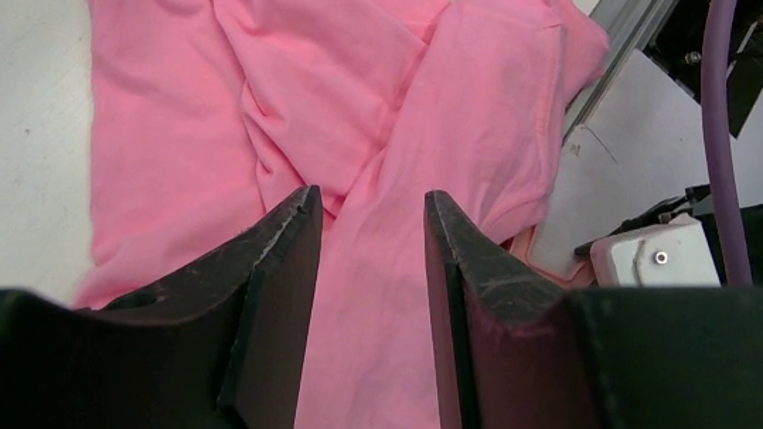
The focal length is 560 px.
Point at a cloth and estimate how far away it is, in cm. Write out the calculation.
Location: (283, 47)
Edge pixels: (93, 130), (560, 136)
Span in pixels = √((560 − 93)² + (136 − 130)²) = 467 px
Actual span ≈ 31.8 cm
Distance from the camera = focal length × actual span / span in pixels = 560 × 31.8 / 467 = 38.1 cm
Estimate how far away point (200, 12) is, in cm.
38.3
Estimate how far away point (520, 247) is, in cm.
39.9
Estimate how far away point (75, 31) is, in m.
0.363
